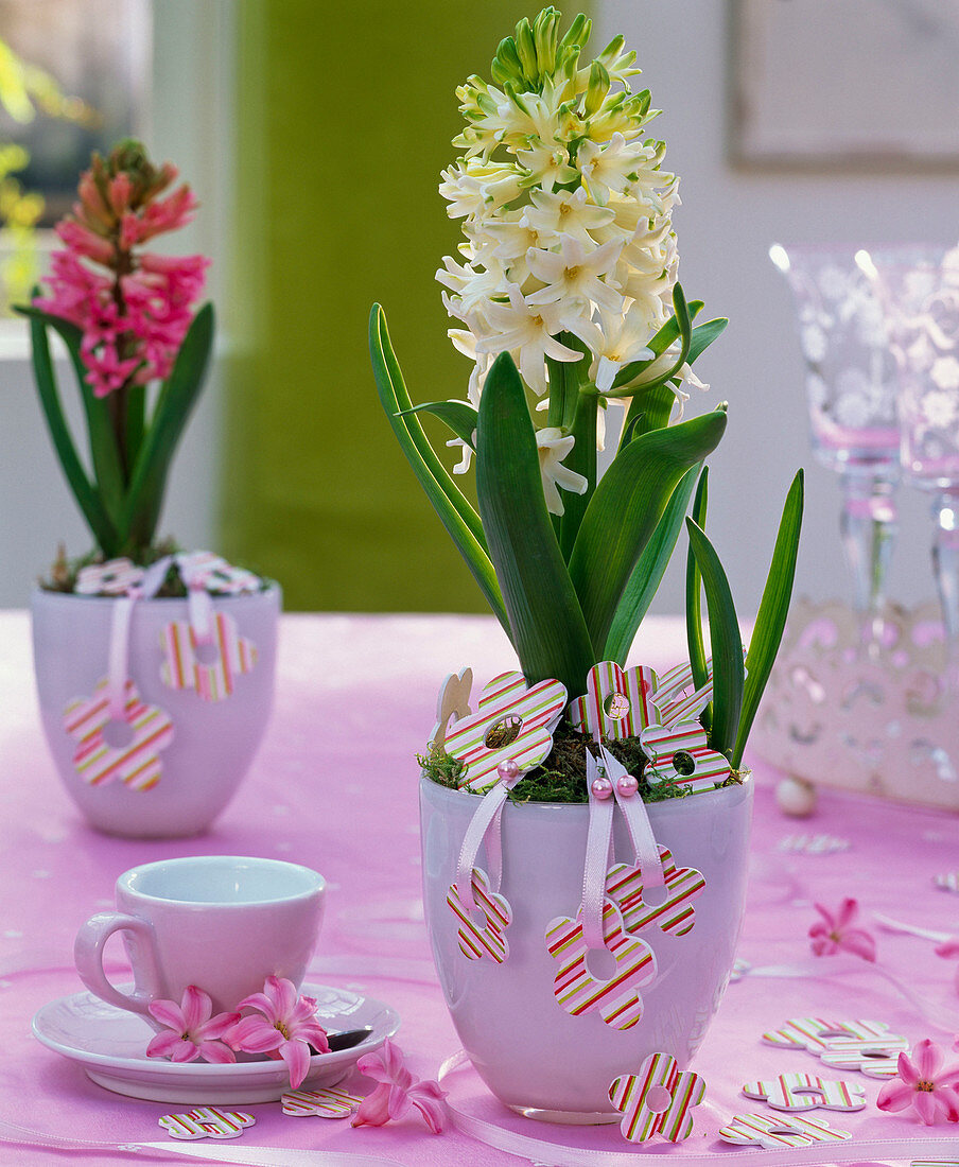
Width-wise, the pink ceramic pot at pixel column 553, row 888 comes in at 5 in.
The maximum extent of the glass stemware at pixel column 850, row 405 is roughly 8 in.
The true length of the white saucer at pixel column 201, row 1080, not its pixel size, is 5 in.
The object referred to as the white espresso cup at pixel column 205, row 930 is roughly 3 in long.
